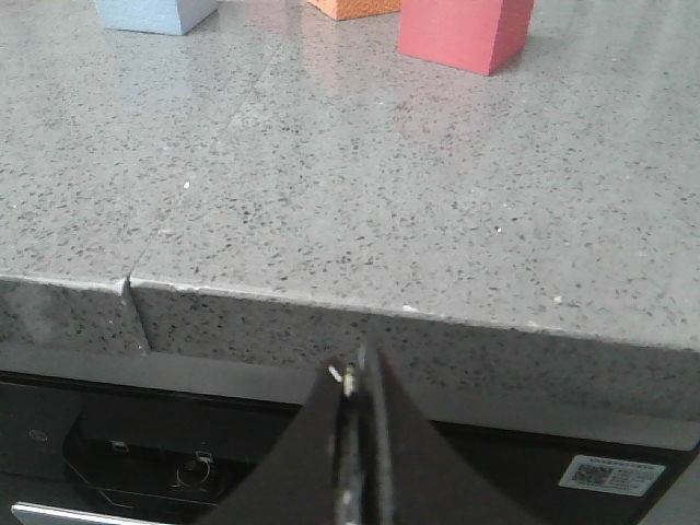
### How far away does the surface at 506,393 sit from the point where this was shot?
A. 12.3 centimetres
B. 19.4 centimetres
B.

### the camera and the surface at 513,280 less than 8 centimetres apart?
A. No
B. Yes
A.

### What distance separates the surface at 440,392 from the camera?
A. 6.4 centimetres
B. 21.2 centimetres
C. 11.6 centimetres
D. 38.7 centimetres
B.

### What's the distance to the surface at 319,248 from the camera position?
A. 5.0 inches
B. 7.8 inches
B.

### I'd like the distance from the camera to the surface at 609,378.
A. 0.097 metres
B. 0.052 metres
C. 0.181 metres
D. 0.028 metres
C.

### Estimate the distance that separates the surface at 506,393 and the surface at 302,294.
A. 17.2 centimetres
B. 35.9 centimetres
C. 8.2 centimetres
C.

